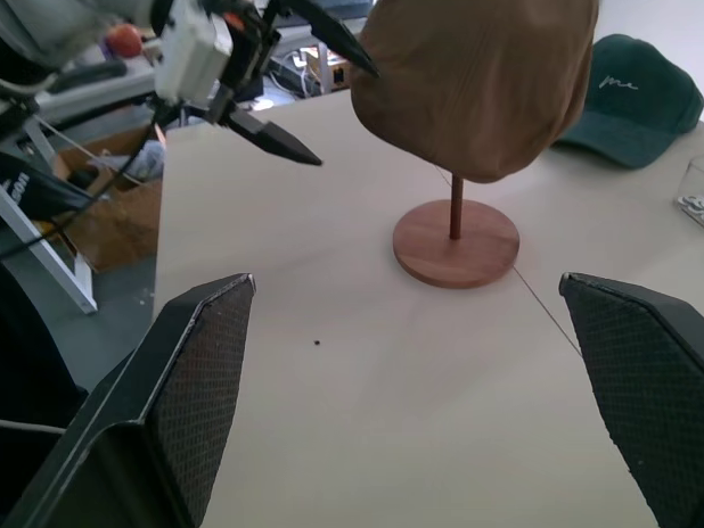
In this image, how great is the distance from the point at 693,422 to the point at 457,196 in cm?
42.0

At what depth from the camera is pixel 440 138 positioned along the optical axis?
348mm

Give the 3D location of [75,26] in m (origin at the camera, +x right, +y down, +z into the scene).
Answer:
(-0.185, -0.159, 0.292)

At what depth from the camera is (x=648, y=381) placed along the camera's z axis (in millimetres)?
74

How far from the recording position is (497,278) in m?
0.468

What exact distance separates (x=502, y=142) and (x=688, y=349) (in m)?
0.316

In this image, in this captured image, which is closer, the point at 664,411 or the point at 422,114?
the point at 664,411

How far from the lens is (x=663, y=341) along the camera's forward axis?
7.0 centimetres

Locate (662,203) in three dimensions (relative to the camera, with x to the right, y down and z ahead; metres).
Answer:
(0.373, -0.073, 0.540)

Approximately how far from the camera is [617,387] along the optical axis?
8.2 cm

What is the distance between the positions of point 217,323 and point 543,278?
45.1cm

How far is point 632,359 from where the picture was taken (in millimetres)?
78

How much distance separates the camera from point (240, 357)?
93mm

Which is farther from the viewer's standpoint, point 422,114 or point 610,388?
point 422,114

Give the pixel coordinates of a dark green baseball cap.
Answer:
(630,99)

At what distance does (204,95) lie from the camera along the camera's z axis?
0.802 ft

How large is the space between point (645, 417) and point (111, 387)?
8.3 centimetres

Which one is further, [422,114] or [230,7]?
[422,114]
